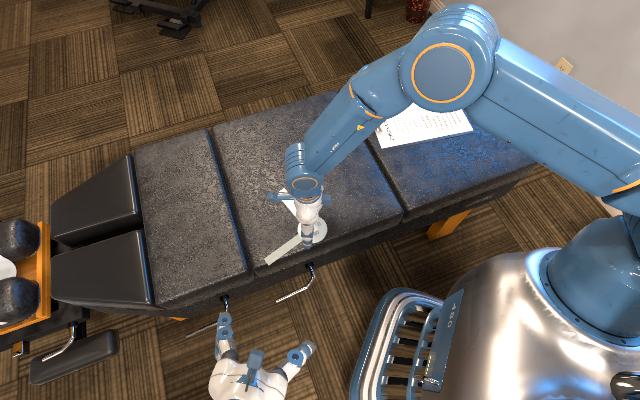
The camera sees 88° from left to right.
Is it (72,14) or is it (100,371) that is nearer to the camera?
(100,371)

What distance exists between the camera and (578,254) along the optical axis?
45.0cm

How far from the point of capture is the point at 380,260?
53.92 inches

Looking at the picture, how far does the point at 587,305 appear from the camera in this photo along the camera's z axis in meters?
0.438

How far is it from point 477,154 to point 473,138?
0.059 metres

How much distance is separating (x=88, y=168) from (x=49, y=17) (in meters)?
1.353

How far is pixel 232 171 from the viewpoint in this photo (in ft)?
3.191

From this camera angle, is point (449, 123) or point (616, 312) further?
point (449, 123)

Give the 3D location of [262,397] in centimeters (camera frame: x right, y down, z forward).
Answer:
(-7.6, 26.2, 43.6)

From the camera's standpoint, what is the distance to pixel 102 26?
2.113 meters

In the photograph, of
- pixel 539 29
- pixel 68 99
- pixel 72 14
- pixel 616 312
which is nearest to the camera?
pixel 616 312

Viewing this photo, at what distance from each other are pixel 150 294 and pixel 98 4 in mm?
2356

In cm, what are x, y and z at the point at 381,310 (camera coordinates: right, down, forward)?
(21.5, 38.6, 114.8)

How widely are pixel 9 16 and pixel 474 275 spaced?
312.7 centimetres

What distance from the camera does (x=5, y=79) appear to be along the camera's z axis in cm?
190.3

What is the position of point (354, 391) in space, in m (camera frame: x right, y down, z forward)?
(0.109, 0.604, 1.038)

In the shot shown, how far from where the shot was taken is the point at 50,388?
46.18 inches

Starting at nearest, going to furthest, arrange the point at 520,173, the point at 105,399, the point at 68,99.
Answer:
1. the point at 520,173
2. the point at 105,399
3. the point at 68,99

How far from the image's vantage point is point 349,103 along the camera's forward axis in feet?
1.448

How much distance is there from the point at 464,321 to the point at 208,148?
83.0cm

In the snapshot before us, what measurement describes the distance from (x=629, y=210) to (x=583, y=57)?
1.371 meters

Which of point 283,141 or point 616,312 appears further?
point 283,141

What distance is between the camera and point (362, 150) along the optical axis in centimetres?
100.0
